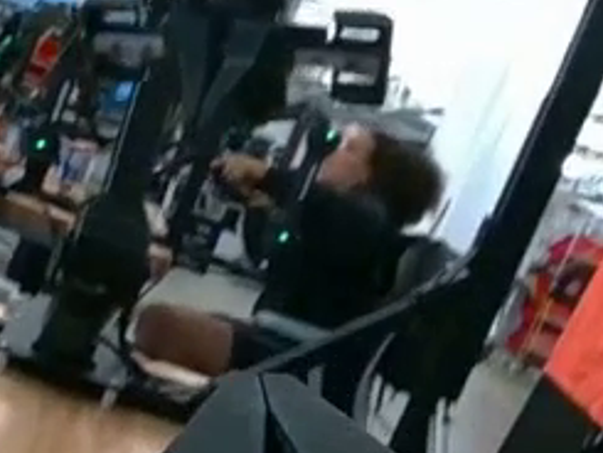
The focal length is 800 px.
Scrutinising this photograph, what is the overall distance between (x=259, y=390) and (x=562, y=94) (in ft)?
2.460

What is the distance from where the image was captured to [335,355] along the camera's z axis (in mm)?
819

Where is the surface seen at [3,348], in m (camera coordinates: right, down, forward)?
(-0.278, 0.114, 0.711)

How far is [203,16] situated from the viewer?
45.6 cm

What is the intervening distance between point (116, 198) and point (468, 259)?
0.352m

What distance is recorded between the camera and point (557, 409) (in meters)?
3.810

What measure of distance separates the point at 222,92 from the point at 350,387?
50.5cm

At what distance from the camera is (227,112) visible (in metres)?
0.442

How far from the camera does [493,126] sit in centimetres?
538.3

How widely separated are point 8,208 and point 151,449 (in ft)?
3.902

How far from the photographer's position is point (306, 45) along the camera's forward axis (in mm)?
468

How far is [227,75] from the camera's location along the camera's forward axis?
436 mm

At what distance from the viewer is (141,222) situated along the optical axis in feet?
2.359

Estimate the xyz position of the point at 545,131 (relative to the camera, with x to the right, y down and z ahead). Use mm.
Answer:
(226, -88, 796)

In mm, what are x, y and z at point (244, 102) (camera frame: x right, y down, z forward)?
(-33, -69, 451)

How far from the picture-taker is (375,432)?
0.874 meters

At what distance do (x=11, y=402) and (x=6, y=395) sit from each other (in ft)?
0.041
